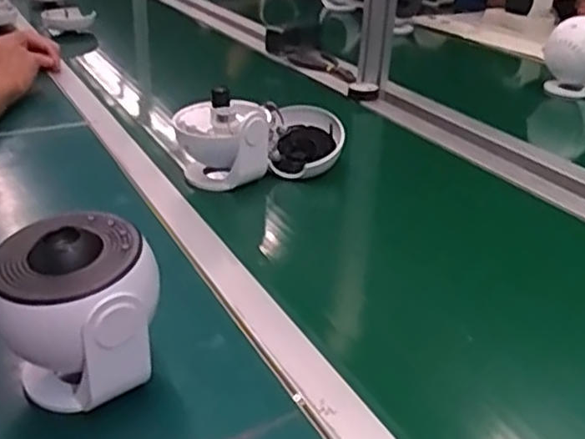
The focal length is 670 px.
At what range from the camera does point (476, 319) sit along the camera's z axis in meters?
1.390

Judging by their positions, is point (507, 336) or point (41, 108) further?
point (507, 336)

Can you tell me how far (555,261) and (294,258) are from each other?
0.517 metres

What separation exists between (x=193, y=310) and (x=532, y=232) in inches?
35.41

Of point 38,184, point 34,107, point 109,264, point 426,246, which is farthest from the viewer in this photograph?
point 426,246

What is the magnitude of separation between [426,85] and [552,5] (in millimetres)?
348

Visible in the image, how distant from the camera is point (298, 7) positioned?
2.143 m

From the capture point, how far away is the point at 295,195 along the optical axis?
1.310 metres

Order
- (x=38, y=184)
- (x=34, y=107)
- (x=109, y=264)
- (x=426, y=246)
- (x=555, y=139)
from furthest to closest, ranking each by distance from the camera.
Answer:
(x=426, y=246)
(x=555, y=139)
(x=34, y=107)
(x=38, y=184)
(x=109, y=264)

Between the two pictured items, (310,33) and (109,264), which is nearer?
(109,264)

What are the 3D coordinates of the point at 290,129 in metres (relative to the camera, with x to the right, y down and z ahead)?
(-0.002, -0.120, 0.892)

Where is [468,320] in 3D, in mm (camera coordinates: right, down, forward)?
(367, 209, 1398)

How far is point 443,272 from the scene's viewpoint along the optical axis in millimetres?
1377

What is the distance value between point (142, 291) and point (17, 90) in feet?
2.320

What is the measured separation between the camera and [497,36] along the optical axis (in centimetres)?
168.8

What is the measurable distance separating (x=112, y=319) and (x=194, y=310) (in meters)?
0.151

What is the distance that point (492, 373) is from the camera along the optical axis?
4.582ft

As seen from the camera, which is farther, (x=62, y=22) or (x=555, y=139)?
(x=62, y=22)

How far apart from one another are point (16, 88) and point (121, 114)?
16.4 cm

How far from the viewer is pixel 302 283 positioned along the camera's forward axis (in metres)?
1.435

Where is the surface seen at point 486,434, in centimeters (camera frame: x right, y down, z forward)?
(40.2, 44.4, 138.9)

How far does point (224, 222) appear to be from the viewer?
84.8 cm

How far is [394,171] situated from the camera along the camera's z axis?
1.263 meters
